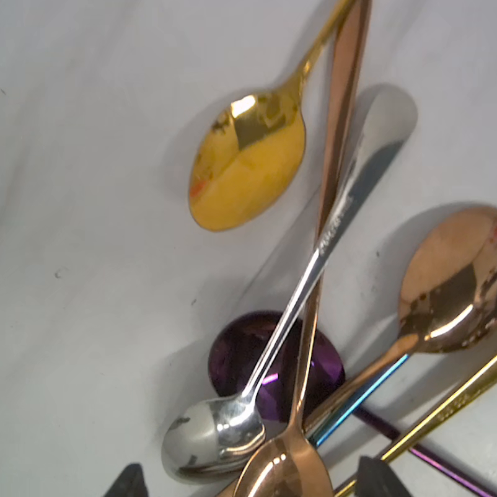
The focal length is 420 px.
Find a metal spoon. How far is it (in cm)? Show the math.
Pixel: (213, 437)
Endpoints: (189, 478), (416, 113)
Size in pixels = √((416 - 189)² + (478 - 113)²) = 430 px
Actual size ≈ 15.4 cm
Depth = focal length × actual size / size in pixels = 420 × 15.4 / 430 = 15.0 cm
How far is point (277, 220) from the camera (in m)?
0.155
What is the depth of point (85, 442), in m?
0.176
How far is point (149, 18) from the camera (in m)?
0.154
